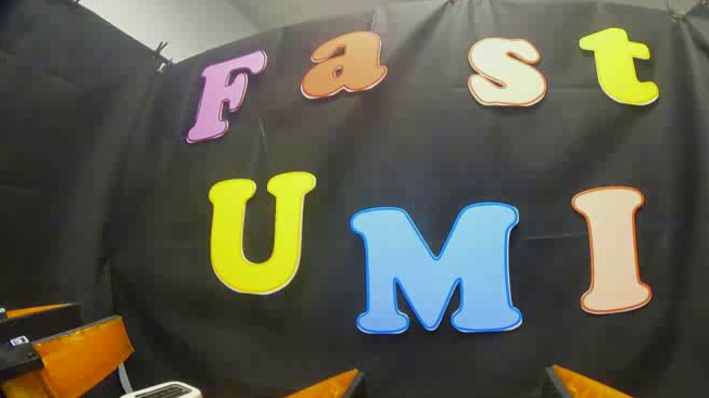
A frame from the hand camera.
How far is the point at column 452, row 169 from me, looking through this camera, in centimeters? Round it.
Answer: 67 centimeters
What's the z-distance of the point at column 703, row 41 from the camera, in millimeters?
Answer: 443 millimeters
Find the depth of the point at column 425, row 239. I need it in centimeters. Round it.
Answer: 66 centimeters
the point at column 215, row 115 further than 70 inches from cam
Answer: no
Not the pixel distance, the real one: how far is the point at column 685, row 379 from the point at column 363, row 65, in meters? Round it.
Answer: 1.12 meters
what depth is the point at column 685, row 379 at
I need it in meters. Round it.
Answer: 0.37 meters
